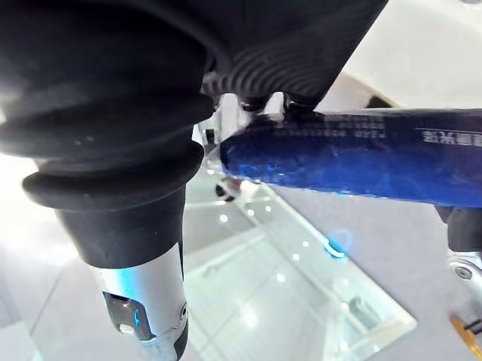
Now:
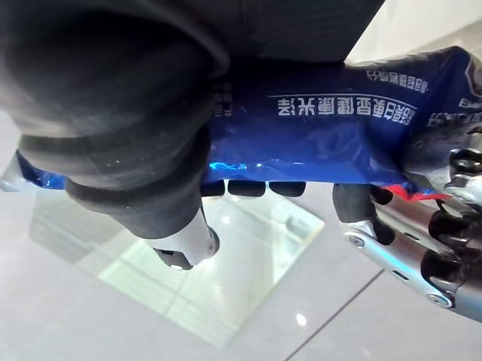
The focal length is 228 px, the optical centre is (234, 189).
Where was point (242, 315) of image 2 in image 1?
out of view
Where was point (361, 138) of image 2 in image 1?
out of view
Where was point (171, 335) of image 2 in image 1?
out of view
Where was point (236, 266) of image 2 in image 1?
[281, 333]
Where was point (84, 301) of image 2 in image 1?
hidden
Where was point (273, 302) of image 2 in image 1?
out of view
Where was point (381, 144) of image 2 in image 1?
out of view
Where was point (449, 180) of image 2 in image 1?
out of view
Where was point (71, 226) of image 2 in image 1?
hidden
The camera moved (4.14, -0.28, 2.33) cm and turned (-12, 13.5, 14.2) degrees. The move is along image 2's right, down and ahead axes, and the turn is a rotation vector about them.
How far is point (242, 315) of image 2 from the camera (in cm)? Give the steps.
Same point in image 1: out of view, so can't triangulate
Estimated depth ≈ 78.3 cm
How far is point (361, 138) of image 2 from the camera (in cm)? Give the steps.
Same point in image 1: out of view, so can't triangulate
Estimated depth ≈ 9.8 cm
